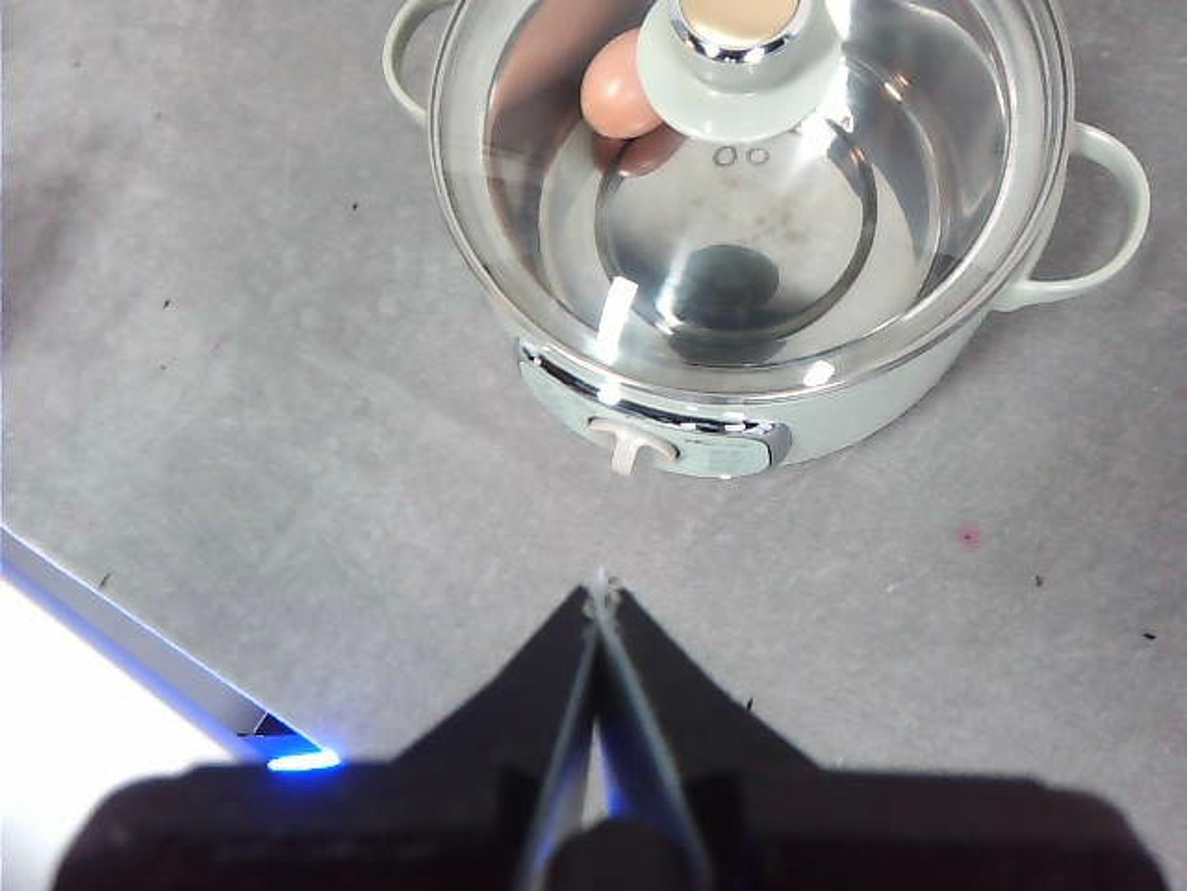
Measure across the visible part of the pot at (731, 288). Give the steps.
Physical size ≈ 25.1 cm
Opposite edges: (455, 238), (1141, 238)
Apparent size = 1141 - 455 = 686 px
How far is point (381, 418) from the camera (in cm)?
45.2
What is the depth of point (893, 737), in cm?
39.0
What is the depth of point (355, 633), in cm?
43.1
